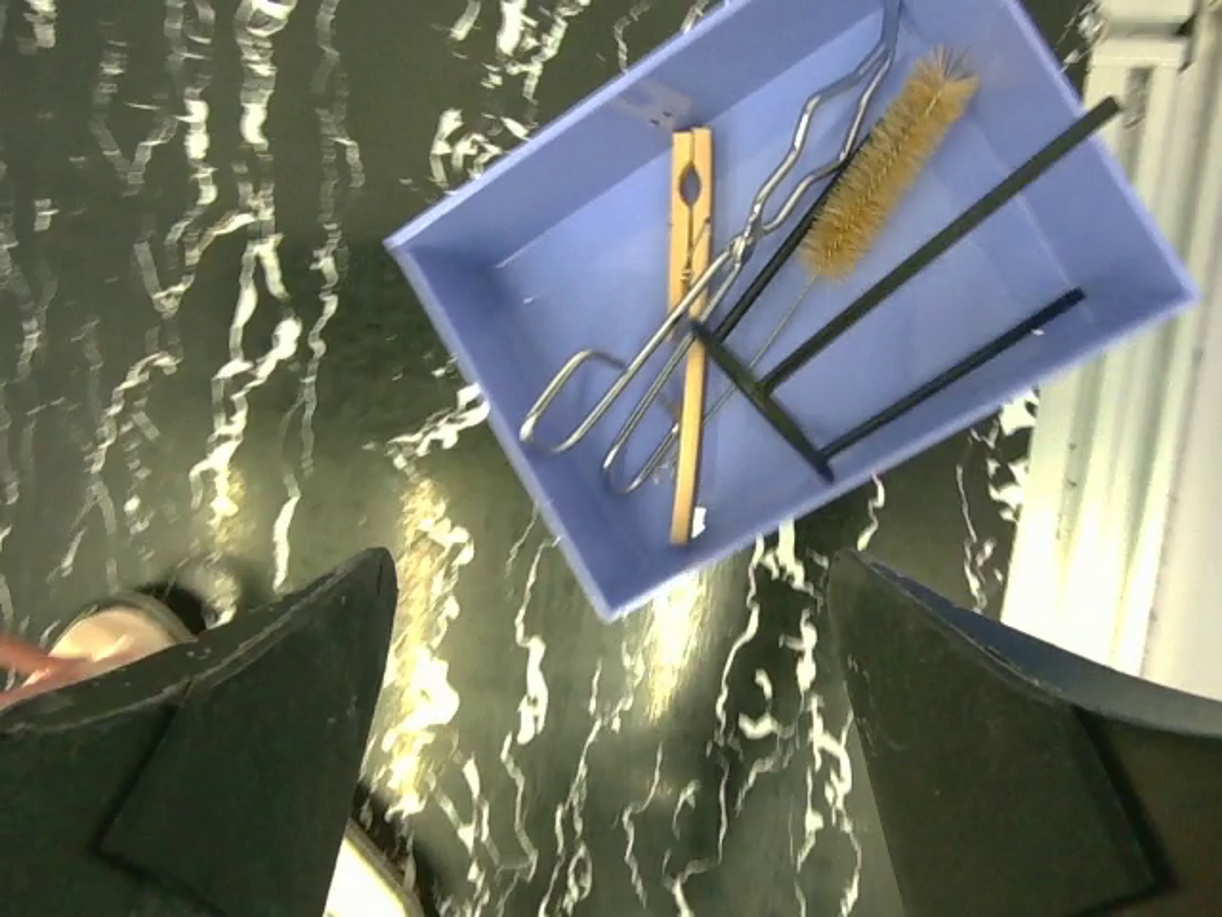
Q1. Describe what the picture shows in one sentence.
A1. Two dark gripper fingers point toward a blue rectangular bin holding metal tongs, a bristle brush, a wooden clamp and some thin dark rods, all on a glossy dark surface with bright reflections.

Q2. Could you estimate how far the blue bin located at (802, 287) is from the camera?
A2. 32.3 cm.

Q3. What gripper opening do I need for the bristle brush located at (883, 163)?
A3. 2.5 cm.

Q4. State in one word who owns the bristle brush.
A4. I can't tell who owns the brush from the photo.

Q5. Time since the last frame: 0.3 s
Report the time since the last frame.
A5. The time since the last frame is 0.3 s.

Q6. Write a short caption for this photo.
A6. A blue bin of assorted tools sits on a shiny dark surface in front of a gripper.

